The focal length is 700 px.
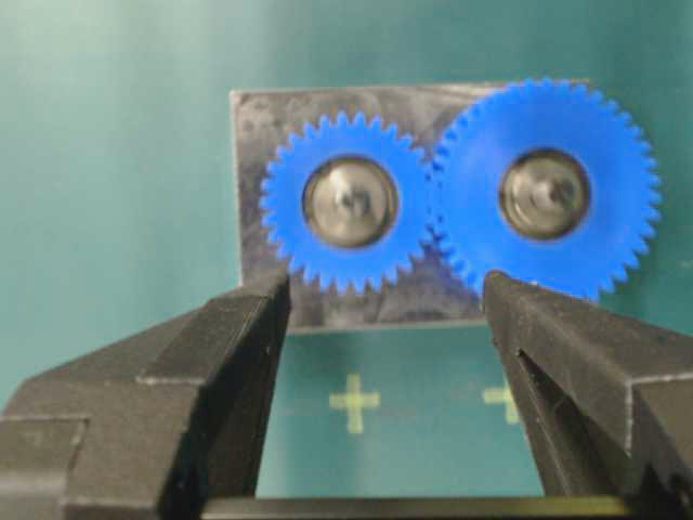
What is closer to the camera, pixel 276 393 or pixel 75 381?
pixel 75 381

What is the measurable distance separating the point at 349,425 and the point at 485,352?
2.78 inches

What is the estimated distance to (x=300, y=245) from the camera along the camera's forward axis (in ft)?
0.828

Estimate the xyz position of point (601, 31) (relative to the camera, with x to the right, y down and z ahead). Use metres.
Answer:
(0.117, -0.107, 0.317)

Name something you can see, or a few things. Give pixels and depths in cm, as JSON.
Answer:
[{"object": "larger gear", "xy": [606, 232], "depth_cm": 25.7}, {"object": "smaller gear", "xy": [293, 232], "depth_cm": 25.2}, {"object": "grey washer", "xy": [349, 202], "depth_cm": 23.9}]

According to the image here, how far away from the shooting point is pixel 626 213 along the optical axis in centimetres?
25.7

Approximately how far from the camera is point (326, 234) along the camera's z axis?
0.254 meters

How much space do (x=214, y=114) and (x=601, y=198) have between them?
0.166 metres

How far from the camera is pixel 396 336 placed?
1.051 feet

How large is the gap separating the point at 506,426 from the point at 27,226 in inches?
9.19

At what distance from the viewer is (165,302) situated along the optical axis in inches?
12.41

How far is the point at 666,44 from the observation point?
318mm

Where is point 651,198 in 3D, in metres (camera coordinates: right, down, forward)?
(0.113, -0.026, 0.257)

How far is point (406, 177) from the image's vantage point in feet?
0.827

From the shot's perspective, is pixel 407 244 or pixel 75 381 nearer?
pixel 75 381

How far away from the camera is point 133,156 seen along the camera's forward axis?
1.022 ft

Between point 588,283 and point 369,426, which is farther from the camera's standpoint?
point 369,426

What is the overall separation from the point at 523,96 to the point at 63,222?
0.202 meters
